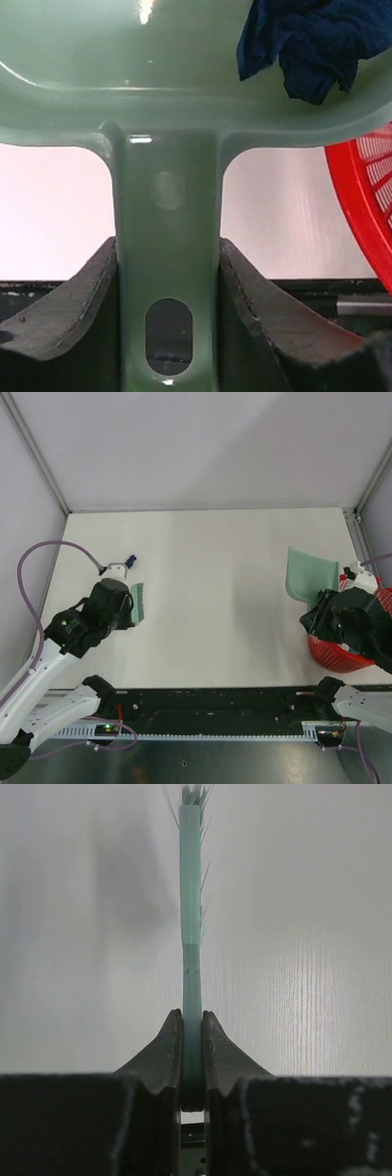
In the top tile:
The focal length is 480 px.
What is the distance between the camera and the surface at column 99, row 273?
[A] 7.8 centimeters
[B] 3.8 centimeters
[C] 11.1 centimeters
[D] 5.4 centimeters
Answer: C
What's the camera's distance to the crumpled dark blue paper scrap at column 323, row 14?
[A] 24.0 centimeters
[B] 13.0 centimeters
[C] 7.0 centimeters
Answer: B
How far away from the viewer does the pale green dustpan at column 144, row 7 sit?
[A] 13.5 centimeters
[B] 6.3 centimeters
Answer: A
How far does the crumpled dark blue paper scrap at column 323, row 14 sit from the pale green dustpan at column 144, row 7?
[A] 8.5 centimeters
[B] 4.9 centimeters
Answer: B
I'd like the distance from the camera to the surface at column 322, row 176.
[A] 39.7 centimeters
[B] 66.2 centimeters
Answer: A
